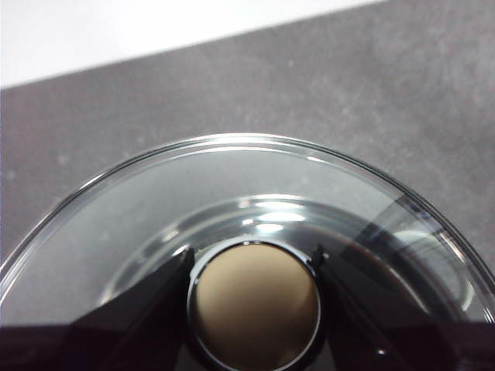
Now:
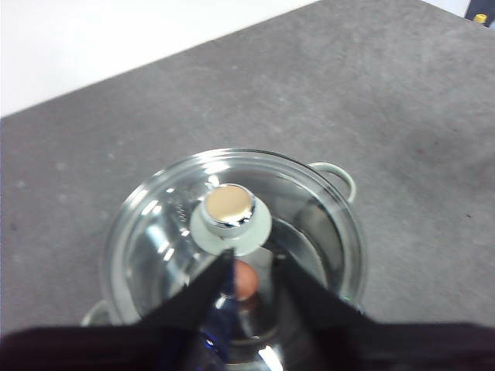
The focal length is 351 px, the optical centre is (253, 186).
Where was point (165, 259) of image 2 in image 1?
hidden
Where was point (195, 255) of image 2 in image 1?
hidden
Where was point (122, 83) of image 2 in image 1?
[153, 64]
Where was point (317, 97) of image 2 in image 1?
[391, 116]
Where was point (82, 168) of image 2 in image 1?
[89, 166]
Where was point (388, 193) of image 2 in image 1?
hidden
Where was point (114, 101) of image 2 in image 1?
[141, 85]
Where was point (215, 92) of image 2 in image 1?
[264, 92]
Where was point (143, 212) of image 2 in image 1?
hidden
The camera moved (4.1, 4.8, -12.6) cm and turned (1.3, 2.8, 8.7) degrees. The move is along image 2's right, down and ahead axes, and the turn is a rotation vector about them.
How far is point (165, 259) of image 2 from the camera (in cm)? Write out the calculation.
Same point in image 1: hidden, so can't triangulate
Depth by eye: about 38.4 cm
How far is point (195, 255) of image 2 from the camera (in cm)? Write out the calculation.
Same point in image 1: hidden, so can't triangulate
Depth by eye: about 40.7 cm
